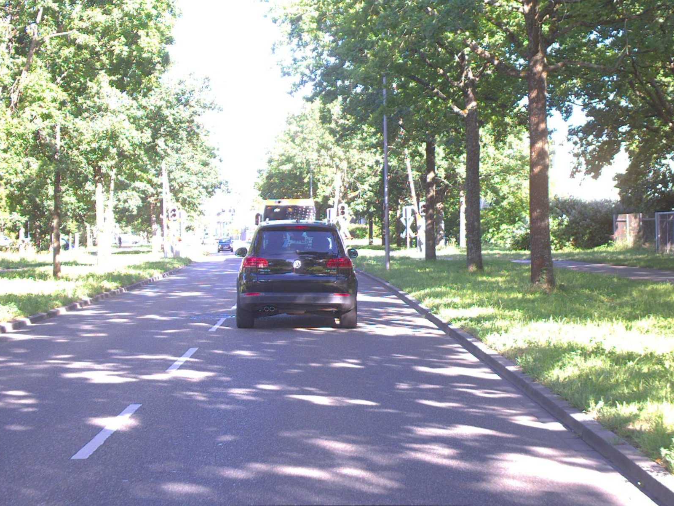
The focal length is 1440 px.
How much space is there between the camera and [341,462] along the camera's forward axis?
9.38 m

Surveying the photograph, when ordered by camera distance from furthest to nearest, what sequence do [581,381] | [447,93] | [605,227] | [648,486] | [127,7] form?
[605,227] → [447,93] → [127,7] → [581,381] → [648,486]

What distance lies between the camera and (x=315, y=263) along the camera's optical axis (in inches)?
824

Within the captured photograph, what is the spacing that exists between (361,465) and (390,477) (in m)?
0.53

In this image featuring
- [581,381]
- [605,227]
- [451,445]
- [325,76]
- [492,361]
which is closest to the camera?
[451,445]

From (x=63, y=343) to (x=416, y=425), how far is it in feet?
32.7

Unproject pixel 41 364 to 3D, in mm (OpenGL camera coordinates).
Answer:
(-3439, -1285, -16832)

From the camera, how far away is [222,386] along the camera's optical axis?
45.8 ft

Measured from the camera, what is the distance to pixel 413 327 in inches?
876

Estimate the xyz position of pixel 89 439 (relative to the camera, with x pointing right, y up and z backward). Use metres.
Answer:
(-1.79, -1.34, -10.49)

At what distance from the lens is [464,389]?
1373 cm

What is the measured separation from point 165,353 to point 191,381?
3.64 meters

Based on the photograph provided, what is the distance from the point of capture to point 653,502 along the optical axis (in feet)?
26.6

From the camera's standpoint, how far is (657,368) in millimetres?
13811

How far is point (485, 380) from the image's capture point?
48.1 ft

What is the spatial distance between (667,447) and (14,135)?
23.4 m

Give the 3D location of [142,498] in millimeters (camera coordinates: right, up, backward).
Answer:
(-1105, -1384, -8201)

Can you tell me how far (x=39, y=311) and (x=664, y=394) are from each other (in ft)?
55.2

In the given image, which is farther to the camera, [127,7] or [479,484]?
[127,7]

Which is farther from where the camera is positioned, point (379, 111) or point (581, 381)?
point (379, 111)

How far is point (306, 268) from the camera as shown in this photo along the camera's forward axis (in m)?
20.8

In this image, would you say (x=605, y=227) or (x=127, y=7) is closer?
(x=127, y=7)

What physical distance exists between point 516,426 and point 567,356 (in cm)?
302
